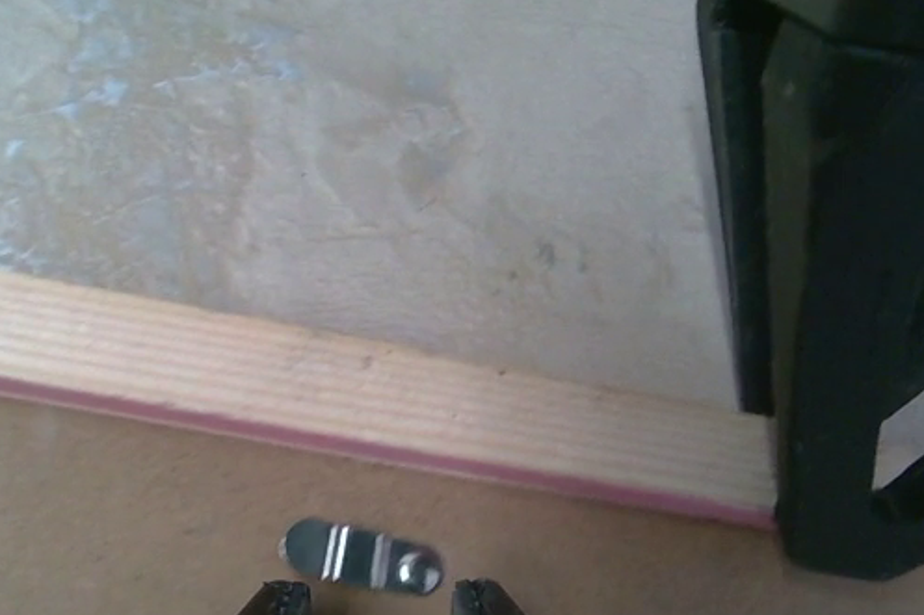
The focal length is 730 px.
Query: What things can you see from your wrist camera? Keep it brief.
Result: A small shiny metal piece, a wooden strip, a brown board, a pale scuffed surface, a black object and two gripper tips.
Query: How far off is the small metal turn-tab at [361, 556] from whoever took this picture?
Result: Approximately 11.2 centimeters.
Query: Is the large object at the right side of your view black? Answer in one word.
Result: Yes
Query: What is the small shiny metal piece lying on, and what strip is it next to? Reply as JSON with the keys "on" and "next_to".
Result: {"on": "brown board", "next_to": "wooden strip"}
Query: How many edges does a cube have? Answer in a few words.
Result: Twelve edges
